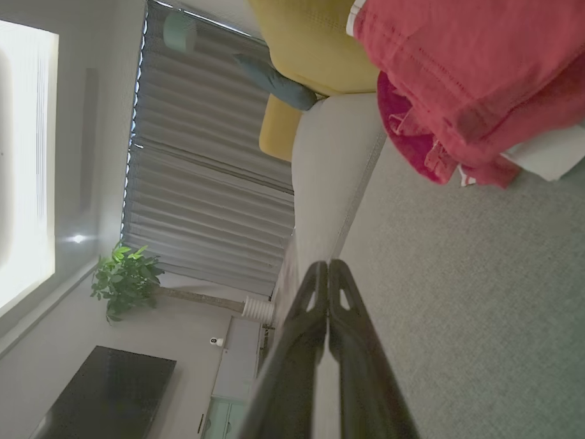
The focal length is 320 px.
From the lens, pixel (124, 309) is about 3.48 m away.
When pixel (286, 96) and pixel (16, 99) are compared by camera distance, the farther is pixel (16, 99).
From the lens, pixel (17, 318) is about 3.04 m away.
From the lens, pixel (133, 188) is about 4.06 m away.
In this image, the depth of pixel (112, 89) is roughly 3.66 m.
